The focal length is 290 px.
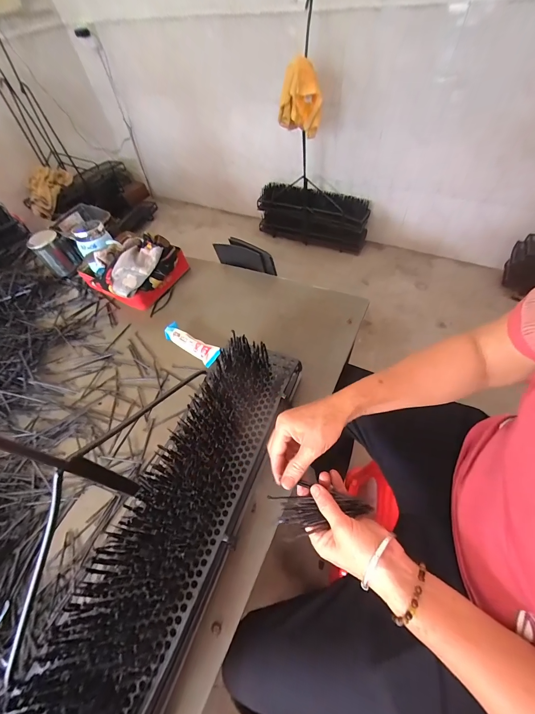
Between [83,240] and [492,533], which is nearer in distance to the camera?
[492,533]

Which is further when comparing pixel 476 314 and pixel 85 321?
pixel 476 314

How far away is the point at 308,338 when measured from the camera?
0.68 metres

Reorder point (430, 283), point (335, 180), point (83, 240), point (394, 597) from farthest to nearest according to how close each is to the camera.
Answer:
1. point (335, 180)
2. point (430, 283)
3. point (83, 240)
4. point (394, 597)

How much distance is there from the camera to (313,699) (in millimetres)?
375

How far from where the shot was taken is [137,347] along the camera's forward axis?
679mm

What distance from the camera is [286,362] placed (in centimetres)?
52.2

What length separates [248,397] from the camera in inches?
18.67

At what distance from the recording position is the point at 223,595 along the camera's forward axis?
16.17 inches

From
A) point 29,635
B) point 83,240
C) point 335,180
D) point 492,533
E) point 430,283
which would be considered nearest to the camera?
point 492,533

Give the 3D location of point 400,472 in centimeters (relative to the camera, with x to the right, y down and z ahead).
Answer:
(23.6, 20.5, 51.3)

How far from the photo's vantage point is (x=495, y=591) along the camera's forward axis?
310mm

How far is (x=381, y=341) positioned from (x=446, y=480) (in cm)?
97.1

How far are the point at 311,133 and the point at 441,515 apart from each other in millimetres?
1398

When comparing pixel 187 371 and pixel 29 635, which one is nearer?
pixel 29 635

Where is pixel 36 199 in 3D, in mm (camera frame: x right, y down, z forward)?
(-1309, -894, 1643)

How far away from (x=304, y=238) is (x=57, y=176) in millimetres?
1576

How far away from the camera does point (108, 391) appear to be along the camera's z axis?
0.61 m

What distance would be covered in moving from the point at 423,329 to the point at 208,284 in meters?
1.10

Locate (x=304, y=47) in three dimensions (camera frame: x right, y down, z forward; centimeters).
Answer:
(14.7, -123.8, 115.9)

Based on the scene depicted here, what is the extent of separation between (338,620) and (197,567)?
0.22 meters

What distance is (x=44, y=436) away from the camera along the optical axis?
0.56m

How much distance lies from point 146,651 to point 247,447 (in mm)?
245
